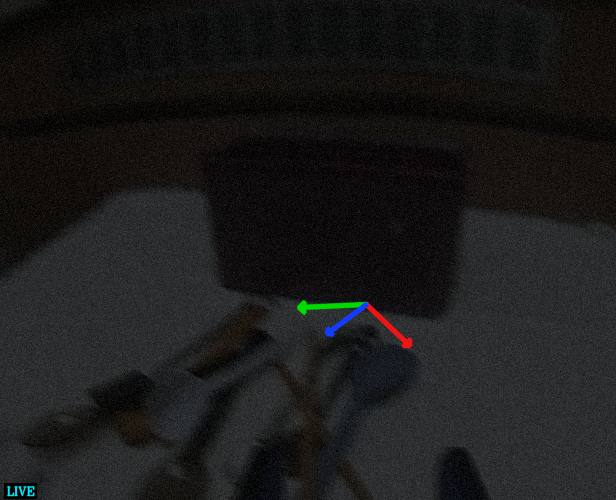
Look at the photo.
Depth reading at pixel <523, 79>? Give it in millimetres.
448
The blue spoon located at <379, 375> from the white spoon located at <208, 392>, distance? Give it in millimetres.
98
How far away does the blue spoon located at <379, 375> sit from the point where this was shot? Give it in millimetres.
270
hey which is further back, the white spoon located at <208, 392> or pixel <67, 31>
pixel <67, 31>
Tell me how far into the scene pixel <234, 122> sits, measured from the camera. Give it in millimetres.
560
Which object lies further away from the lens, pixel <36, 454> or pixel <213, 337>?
pixel <213, 337>
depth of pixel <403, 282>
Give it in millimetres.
333
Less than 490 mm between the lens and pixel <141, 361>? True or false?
true
